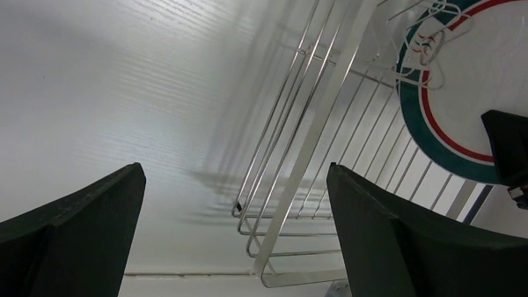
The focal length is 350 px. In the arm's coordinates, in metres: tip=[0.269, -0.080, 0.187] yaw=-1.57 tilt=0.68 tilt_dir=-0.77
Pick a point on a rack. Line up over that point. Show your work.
Rack: pixel (333, 93)
Going straight down, the gripper lands at: (137, 76)
Gap right in the image: about 0.124 m
Gap up in the image: about -0.006 m
Image right, in the arm's axes = (cos(yaw), sin(yaw)) = (cos(-1.57), sin(-1.57)) = (0.001, -1.000)
Image up, in the arm's axes = (-sin(yaw), cos(yaw)) = (1.000, 0.001)
Move = gap right * image right + gap up * image up = 0.124 * (0.001, -1.000) + (-0.006) * (1.000, 0.001) = (-0.006, -0.124) m
Goal = tip + move = (0.269, -0.080) + (-0.006, -0.124) = (0.263, -0.204) m
Length of the move = sqrt((-0.006)^2 + (-0.124)^2) = 0.124 m
Lined up already (within 0.02 m)? 0.124 >= 0.02, so no
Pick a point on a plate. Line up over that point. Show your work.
Plate: pixel (476, 48)
Going straight down, the gripper lands at: (137, 76)
Gap right in the image: about 0.321 m
Gap up in the image: about 0.010 m
Image right, in the arm's axes = (cos(yaw), sin(yaw)) = (cos(-1.57), sin(-1.57)) = (0.001, -1.000)
Image up, in the arm's axes = (-sin(yaw), cos(yaw)) = (1.000, 0.001)
Move = gap right * image right + gap up * image up = 0.321 * (0.001, -1.000) + 0.010 * (1.000, 0.001) = (0.010, -0.321) m
Goal = tip + move = (0.269, -0.080) + (0.010, -0.321) = (0.279, -0.401) m
Length of the move = sqrt(0.010^2 + (-0.321)^2) = 0.321 m
Lined up already (within 0.02 m)? 0.321 >= 0.02, so no
